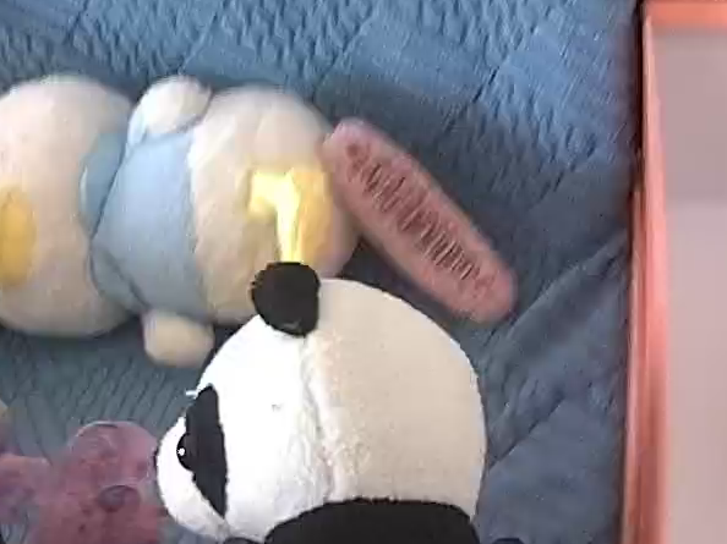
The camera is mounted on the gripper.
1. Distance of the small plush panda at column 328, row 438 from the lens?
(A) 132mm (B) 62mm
A
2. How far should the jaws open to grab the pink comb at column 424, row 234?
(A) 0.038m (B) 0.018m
A
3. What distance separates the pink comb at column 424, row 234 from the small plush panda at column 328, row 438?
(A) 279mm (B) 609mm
A
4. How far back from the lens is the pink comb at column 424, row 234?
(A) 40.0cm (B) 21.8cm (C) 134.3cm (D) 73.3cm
A
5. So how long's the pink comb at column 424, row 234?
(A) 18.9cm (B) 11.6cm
B
